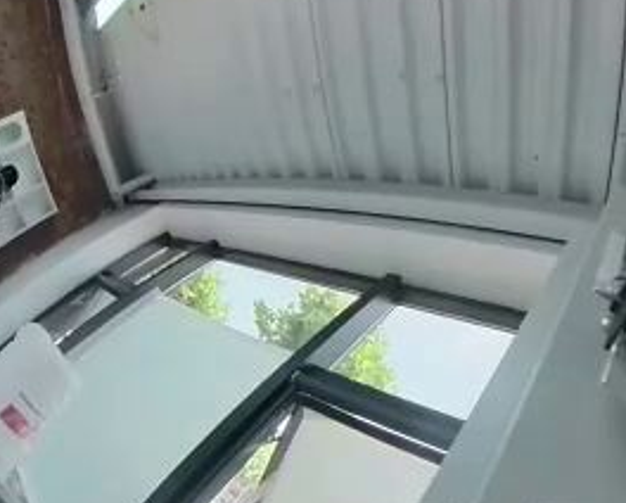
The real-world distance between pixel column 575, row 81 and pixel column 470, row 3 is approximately 54 cm.
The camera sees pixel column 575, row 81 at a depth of 110 cm.
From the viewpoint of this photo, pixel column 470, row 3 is 129 cm away.
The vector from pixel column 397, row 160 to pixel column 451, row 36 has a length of 66 cm.
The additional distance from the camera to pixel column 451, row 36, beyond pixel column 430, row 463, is 47 cm.
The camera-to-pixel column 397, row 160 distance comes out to 188 cm.
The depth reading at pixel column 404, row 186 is 184 cm.
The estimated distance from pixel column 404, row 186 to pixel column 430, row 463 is 134 cm.
